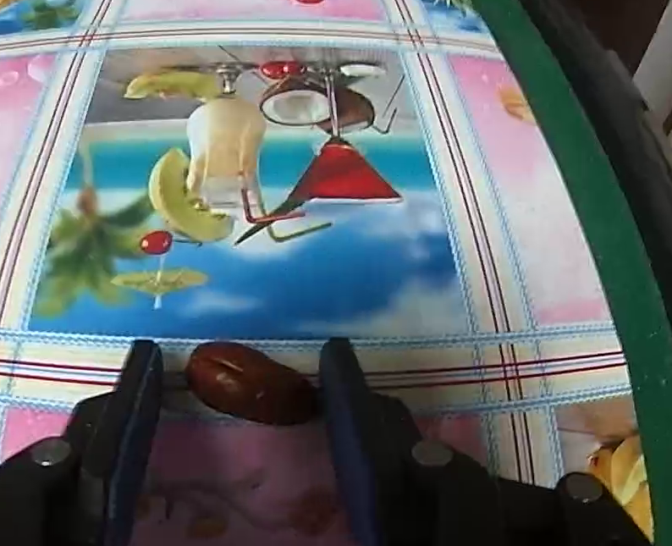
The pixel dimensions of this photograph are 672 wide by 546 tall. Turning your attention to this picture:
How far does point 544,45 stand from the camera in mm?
228

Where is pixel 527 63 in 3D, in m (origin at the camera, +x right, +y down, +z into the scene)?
(0.092, -0.093, 0.217)

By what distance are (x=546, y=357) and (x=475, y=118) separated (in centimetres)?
9.6

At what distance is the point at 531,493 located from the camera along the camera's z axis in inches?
3.16

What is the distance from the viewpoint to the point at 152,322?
5.22 inches

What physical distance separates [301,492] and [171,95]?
5.67 inches

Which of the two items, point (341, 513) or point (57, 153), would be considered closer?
point (341, 513)

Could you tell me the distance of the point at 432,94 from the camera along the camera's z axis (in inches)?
7.65

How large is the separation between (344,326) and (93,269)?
0.07 meters

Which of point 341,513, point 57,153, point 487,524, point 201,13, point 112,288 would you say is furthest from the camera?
point 201,13

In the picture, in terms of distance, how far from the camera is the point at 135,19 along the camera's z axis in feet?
0.67

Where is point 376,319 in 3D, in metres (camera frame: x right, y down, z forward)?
(0.011, 0.013, 0.142)

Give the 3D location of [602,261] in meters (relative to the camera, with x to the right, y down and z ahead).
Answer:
(0.092, -0.002, 0.162)

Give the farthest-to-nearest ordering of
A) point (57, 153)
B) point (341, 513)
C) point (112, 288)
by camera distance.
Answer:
point (57, 153) > point (112, 288) > point (341, 513)

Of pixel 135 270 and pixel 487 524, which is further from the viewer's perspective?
pixel 135 270

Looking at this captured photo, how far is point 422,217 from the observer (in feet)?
0.53

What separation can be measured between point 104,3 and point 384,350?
20.7 centimetres

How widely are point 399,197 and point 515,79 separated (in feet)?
0.31

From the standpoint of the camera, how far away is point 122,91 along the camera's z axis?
17.7 centimetres

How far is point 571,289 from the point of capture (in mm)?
154

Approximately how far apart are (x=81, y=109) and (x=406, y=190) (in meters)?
0.12

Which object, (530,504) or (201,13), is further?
(201,13)

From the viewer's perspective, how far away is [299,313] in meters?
0.14
